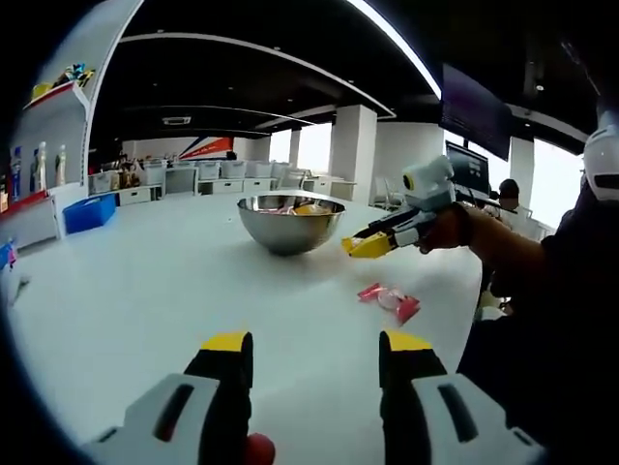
Out of point (306, 177) and point (154, 137), the one further from the camera is point (154, 137).
The difference in camera distance, point (375, 153) minus point (195, 181), is 3.03m.
Relative to the camera, point (439, 198) sits at a depth of 0.25m.
Of point (443, 350) and point (248, 369), nearest the camera position is point (248, 369).
Point (439, 198) and point (443, 350) sit about 0.20m from each other.
